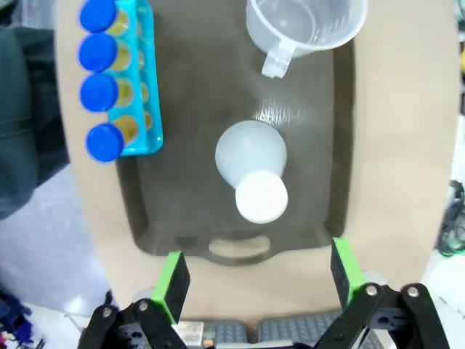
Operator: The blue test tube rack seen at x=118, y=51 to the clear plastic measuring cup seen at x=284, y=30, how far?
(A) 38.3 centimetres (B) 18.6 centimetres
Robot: B
